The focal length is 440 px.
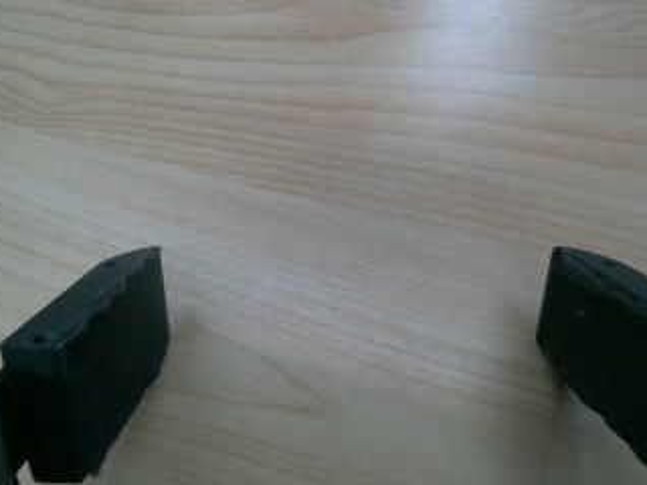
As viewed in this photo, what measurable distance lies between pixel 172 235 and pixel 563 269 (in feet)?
0.289

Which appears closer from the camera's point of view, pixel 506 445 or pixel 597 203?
pixel 506 445

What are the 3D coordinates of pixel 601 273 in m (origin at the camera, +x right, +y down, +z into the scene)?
(0.046, 0.005, 0.073)

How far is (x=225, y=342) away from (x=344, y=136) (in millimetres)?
67

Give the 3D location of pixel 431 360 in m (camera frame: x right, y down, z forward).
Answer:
(0.024, 0.026, 0.097)

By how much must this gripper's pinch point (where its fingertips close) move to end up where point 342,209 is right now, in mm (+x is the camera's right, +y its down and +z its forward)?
(-2, -15, 3)

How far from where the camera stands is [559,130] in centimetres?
13.0

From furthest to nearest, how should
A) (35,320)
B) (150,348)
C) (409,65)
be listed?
(409,65) → (150,348) → (35,320)

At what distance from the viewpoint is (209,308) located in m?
0.103

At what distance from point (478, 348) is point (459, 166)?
0.051 metres

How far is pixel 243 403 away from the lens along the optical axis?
0.304 ft

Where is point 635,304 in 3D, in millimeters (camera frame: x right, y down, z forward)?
(46, 9, 65)

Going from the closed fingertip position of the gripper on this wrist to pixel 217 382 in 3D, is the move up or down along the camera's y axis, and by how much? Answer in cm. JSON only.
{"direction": "down", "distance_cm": 2.4}

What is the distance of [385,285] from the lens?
0.106 metres

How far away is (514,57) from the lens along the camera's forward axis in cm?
14.4

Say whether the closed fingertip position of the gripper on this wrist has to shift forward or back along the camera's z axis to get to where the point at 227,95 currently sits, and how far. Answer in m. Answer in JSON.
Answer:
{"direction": "forward", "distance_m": 0.022}

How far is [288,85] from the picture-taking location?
0.137 m

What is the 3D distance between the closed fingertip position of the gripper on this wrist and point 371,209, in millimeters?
17

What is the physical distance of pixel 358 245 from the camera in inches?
4.36

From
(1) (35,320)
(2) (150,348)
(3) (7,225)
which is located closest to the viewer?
(1) (35,320)

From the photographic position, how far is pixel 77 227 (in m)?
0.113

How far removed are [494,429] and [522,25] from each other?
13.4cm

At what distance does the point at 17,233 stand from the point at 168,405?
6.2 centimetres

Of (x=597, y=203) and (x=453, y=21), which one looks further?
(x=453, y=21)

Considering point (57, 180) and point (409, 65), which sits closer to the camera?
point (57, 180)

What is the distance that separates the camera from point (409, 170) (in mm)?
122

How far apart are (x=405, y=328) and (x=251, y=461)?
0.141ft
